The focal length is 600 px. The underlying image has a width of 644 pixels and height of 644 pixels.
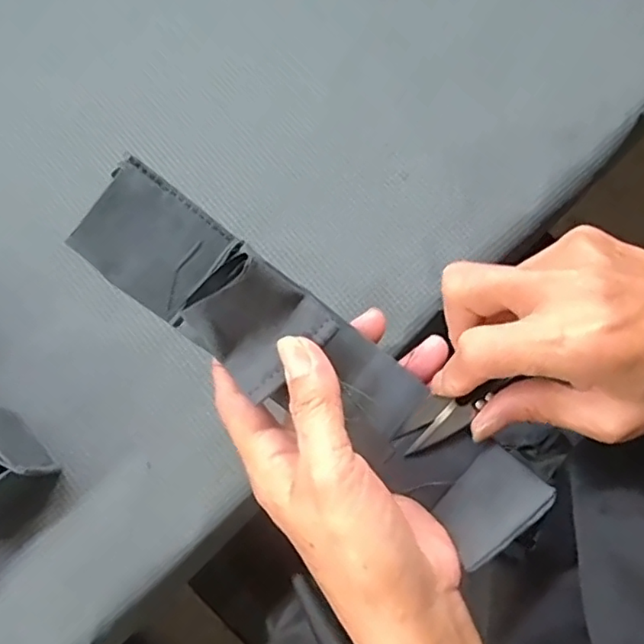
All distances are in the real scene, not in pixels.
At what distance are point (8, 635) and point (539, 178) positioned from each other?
420 millimetres

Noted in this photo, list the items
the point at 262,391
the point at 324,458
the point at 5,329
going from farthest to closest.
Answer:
the point at 5,329 → the point at 262,391 → the point at 324,458

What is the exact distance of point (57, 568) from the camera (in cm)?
33.6

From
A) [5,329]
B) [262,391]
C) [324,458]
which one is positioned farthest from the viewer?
[5,329]

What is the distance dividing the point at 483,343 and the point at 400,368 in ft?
0.16

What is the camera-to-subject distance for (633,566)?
0.17 m

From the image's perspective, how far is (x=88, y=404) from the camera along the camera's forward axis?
36.4cm

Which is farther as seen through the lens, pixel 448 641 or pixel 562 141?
pixel 562 141

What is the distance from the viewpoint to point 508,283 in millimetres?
212

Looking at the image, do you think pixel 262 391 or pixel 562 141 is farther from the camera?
pixel 562 141

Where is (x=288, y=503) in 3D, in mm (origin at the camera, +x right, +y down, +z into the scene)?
(-12, 65, 213)

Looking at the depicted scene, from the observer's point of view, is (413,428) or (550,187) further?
(550,187)

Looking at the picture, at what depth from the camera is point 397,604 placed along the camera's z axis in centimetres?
19.5

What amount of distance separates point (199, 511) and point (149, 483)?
3.3cm

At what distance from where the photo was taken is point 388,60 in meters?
0.42

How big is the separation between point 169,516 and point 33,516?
3.03 inches

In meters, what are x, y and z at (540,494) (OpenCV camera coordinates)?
(0.081, 0.064, 0.222)

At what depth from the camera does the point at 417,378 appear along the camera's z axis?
0.25m

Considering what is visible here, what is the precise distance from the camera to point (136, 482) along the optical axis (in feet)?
1.12

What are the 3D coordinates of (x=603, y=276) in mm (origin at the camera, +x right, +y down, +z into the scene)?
(98, -16, 208)

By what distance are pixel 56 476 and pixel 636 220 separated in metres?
1.28

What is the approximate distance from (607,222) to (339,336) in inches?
47.45

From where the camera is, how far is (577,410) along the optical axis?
0.23 metres
